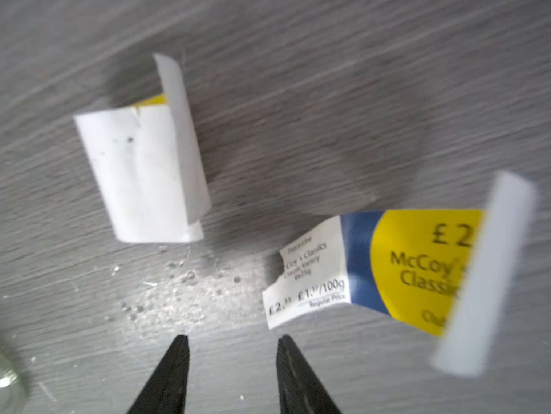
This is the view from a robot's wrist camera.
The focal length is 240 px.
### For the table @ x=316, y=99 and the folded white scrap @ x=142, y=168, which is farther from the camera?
Of the table @ x=316, y=99 and the folded white scrap @ x=142, y=168, the one with the larger depth is the table.

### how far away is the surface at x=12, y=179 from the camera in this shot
The estimated depth of the surface at x=12, y=179 from the camera is 9.1 centimeters.

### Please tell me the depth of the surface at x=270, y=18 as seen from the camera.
Measured from the camera, the surface at x=270, y=18 is 8.2 centimeters away.

